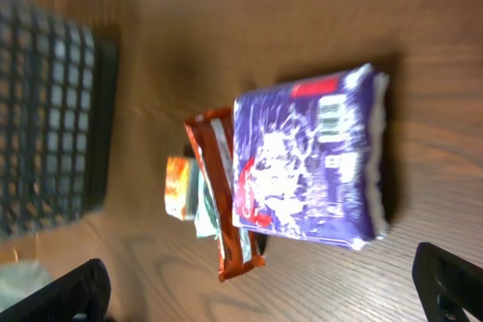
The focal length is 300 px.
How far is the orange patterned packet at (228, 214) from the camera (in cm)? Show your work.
Real span ≈ 16.7 cm
Edge pixels: (206, 112), (242, 273)
Span in the image = √((242 − 206)² + (273 − 112)²) = 165 px
Depth = focal length × real span ÷ span in the image = 300 × 16.7 ÷ 165 = 30.4 cm
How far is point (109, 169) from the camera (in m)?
0.56
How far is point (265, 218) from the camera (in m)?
0.25
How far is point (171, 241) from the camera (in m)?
0.43
